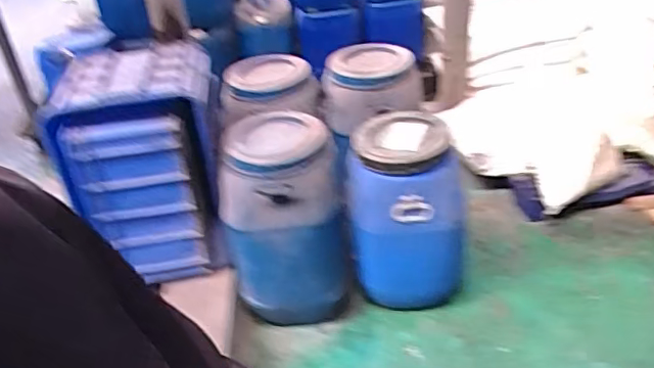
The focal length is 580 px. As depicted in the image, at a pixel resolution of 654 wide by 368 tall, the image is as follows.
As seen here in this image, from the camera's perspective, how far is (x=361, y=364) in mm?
1736

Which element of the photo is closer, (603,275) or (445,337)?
(445,337)

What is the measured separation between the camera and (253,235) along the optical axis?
5.165 feet

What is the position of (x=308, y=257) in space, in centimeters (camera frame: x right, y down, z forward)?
(-5.3, 20.5, 162.1)

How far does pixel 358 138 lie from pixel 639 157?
1.203 meters

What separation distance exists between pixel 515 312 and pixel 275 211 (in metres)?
0.834

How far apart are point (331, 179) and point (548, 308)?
2.709 ft

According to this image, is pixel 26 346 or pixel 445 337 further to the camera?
pixel 445 337

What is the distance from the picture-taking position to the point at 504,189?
2300 millimetres

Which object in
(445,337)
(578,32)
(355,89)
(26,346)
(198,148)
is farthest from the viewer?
(578,32)

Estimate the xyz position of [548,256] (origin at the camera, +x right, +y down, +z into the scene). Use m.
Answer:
(0.763, 0.248, 2.005)

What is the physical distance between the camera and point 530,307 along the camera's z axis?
5.938ft

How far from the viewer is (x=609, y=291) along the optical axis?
186.4 cm

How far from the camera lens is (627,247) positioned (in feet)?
6.648

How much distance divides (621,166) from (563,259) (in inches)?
19.76

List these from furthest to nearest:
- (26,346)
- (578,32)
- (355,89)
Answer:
(578,32) > (355,89) > (26,346)

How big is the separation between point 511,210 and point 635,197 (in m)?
0.466

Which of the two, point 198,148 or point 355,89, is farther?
point 355,89

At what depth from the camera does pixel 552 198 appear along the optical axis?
2.090 metres

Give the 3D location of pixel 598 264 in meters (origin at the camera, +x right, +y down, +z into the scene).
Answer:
(0.914, 0.270, 1.960)

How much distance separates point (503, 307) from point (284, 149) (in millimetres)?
853

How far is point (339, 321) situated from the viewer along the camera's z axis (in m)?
1.838

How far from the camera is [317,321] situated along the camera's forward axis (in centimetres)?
180.6
